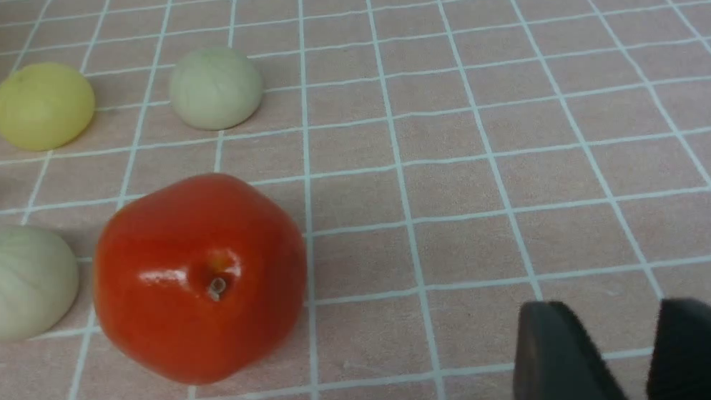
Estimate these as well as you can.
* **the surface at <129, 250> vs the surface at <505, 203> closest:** The surface at <129, 250>.
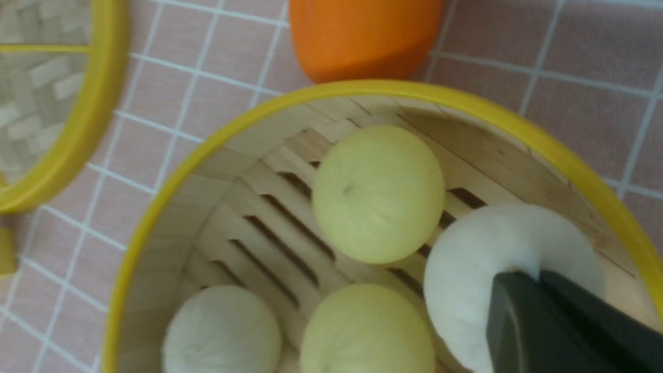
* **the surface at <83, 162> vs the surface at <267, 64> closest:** The surface at <267, 64>.
